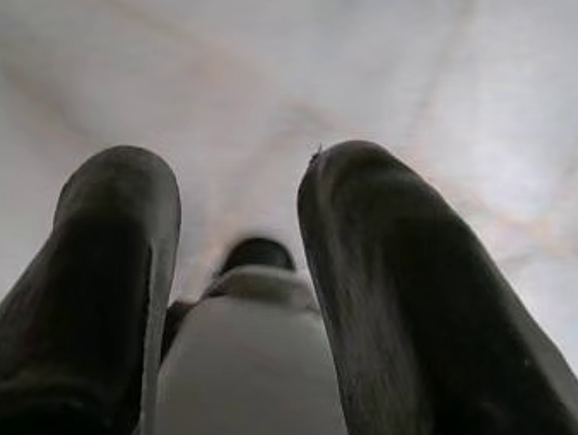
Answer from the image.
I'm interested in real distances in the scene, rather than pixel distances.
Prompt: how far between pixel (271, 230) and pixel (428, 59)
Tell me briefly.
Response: Approximately 19.7 centimetres.

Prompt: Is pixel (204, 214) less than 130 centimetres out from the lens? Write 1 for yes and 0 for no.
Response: 1

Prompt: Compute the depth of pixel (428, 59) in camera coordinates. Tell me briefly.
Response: About 60.0 centimetres.

